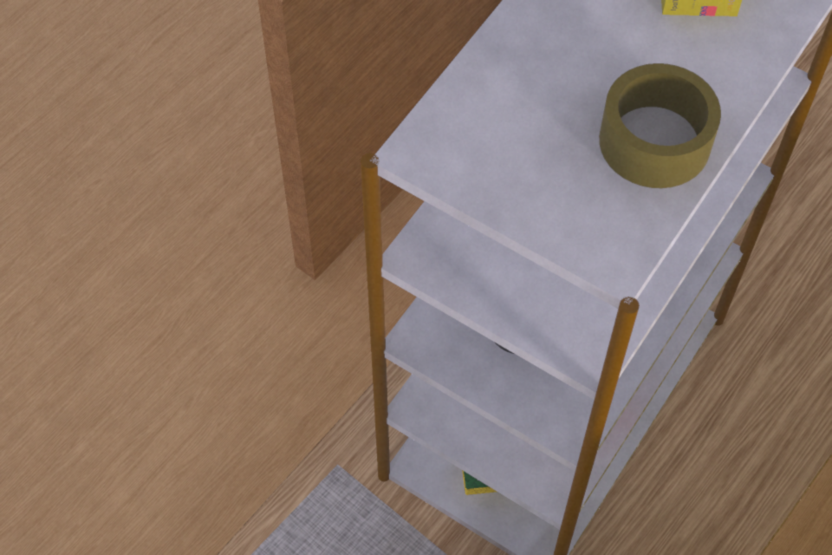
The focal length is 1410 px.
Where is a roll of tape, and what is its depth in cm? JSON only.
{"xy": [672, 97], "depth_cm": 123.0}
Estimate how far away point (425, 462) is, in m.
1.836
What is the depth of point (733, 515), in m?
1.817
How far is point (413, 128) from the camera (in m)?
1.235
